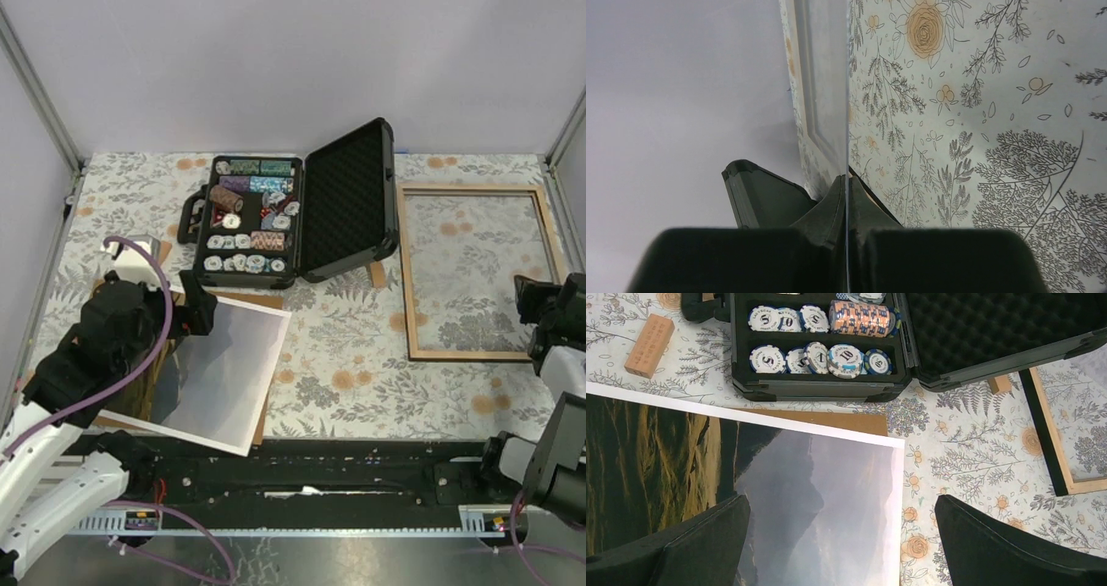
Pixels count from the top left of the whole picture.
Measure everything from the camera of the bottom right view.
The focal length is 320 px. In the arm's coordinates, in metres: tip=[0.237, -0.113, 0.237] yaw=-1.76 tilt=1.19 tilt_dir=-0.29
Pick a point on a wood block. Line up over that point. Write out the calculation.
Wood block: pixel (648, 345)
Where the gripper would land: (794, 534)
Gap right in the picture ≈ -0.175 m
Gap up in the picture ≈ 0.203 m
Picture right, in the arm's axes = (cos(yaw), sin(yaw)) = (cos(-1.76), sin(-1.76)) = (-0.188, -0.982)
Picture up, in the arm's axes = (-sin(yaw), cos(yaw)) = (0.982, -0.188)
Move = gap right · picture right + gap up · picture up = -0.175 · (-0.188, -0.982) + 0.203 · (0.982, -0.188) = (0.232, 0.134) m
New position = tip + move = (0.237, -0.113) + (0.232, 0.134) = (0.469, 0.021) m
Length of the move = √(0.232² + 0.134²) = 0.268 m
Already lined up (within 0.02 m)? 0.268 ≥ 0.02, so no
